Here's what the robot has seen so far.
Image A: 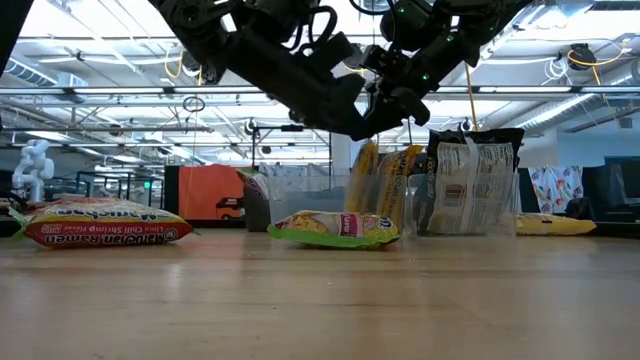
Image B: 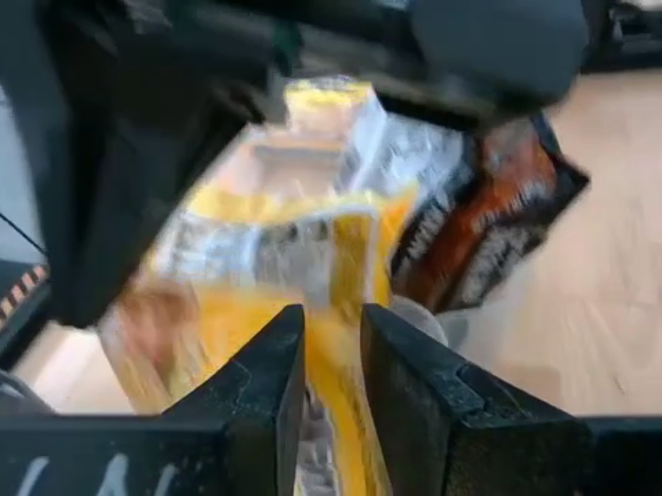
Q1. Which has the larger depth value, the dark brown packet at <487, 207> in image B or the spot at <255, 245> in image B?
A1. dark brown packet at <487, 207> in image B

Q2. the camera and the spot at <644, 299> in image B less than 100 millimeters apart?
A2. No

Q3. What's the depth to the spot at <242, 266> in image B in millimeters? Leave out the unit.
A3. 137

